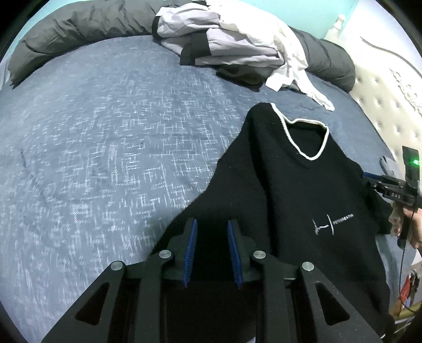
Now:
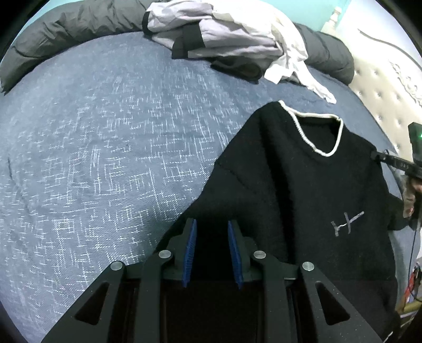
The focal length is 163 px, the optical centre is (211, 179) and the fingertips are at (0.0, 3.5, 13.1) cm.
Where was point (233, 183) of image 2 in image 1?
[232, 179]
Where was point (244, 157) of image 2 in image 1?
[243, 158]
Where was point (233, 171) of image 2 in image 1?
[233, 170]
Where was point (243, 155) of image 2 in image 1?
[241, 156]
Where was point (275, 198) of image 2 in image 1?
[265, 198]
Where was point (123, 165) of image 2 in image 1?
[138, 159]
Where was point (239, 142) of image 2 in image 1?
[238, 145]
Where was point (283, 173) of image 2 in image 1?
[272, 175]
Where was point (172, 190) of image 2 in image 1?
[181, 183]
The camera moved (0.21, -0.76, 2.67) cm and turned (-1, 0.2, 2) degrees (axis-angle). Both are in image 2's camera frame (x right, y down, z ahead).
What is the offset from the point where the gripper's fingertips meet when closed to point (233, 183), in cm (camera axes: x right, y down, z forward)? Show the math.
Match in image 1: (232, 179)
Lens distortion: small
Without the rotation = (232, 179) rotated by (1, -0.2, -2) degrees = (231, 175)
Disparity in y = 175 - 183 = -8 px, too small to triangulate
Depth ≈ 15.1 cm
Right of the camera = (x - centre x) * depth / focal length = (233 - 211) * 15.1 / 163 = 2.0 cm
Down from the camera = (y - centre y) * depth / focal length = (183 - 179) * 15.1 / 163 = 0.4 cm
From the fingertips = (right, down, depth) - fingertips = (2.0, 0.4, 15.1) - (0.0, 3.5, 13.1) = (2.0, -3.1, 2.0) cm
Between the fingers? no
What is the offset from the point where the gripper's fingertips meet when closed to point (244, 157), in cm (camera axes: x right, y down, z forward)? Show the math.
Match in image 1: (243, 158)
Lens distortion: small
Without the rotation = (243, 158) rotated by (1, -0.2, -2) degrees = (242, 154)
Disparity in y = 154 - 157 = -3 px, too small to triangulate
Depth ≈ 16.4 cm
Right of the camera = (x - centre x) * depth / focal length = (244 - 211) * 16.4 / 163 = 3.3 cm
Down from the camera = (y - centre y) * depth / focal length = (157 - 179) * 16.4 / 163 = -2.2 cm
From the fingertips = (right, down, depth) - fingertips = (3.3, -2.2, 16.4) - (0.0, 3.5, 13.1) = (3.3, -5.7, 3.3) cm
Between the fingers? no
